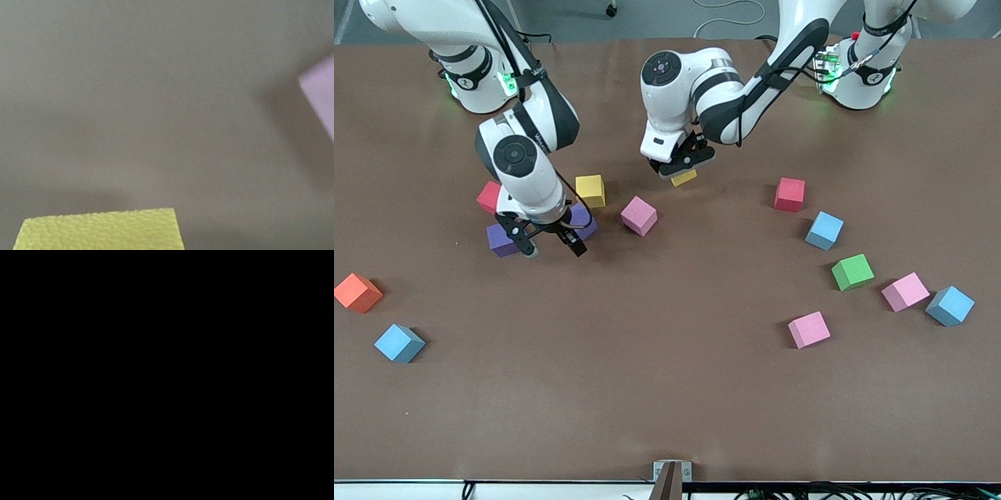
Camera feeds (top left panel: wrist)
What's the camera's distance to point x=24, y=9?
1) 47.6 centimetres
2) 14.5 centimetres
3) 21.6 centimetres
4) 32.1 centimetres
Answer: 3)
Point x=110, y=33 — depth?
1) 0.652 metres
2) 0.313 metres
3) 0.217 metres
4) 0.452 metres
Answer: 3)
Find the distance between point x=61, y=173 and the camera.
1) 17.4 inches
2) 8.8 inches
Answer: 2)
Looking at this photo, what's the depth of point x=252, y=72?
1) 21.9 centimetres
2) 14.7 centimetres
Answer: 1)
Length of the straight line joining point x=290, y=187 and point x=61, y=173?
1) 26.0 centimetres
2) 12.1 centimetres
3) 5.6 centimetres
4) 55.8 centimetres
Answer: 2)
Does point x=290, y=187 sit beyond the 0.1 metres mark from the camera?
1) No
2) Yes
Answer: 2)
